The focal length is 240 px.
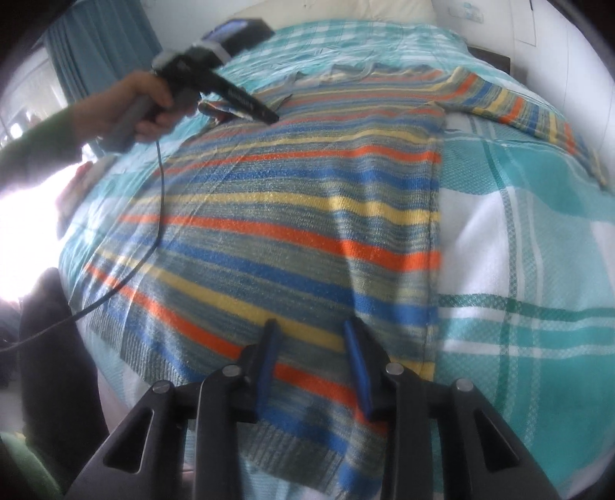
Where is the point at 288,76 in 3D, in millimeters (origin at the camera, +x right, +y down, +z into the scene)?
(-44, -364, 355)

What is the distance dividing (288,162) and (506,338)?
17.9 cm

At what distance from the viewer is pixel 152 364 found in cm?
11.7

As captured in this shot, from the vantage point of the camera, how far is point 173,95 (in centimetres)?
14.9

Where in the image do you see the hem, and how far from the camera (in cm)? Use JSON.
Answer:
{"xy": [269, 442], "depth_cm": 8.2}

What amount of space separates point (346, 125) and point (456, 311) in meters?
0.177

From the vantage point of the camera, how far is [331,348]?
0.099 meters

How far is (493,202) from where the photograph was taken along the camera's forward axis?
0.106m

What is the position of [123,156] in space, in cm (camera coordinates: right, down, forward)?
(-61.4, -34.7, 53.3)

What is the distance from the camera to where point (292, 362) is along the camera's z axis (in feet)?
0.327

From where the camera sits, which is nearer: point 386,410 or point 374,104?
point 386,410

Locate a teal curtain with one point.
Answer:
(96, 39)

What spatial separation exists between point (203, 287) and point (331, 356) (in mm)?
87

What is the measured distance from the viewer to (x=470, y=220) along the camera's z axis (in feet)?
0.350

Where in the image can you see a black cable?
(162, 192)

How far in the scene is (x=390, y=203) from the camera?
12.4 centimetres

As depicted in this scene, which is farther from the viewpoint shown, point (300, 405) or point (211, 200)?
point (211, 200)

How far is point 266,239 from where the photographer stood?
0.444 feet

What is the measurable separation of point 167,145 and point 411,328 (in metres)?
0.507

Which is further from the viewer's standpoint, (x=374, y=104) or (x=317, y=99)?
(x=317, y=99)
